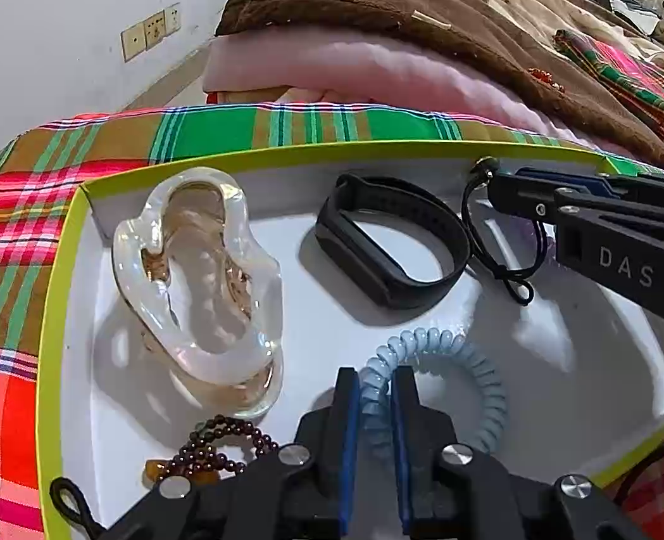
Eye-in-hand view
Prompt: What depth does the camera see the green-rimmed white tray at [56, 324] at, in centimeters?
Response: approx. 10.6 centimeters

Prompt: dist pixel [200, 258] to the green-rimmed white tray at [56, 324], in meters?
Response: approx. 0.067 meters

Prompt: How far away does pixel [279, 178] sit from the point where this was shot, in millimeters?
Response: approx. 160 millimeters

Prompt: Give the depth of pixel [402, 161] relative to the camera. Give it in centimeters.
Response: approx. 16.9 centimeters

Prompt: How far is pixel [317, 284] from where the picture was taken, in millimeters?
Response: approx. 154 millimeters

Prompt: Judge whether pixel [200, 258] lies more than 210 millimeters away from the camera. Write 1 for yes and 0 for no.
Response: 0

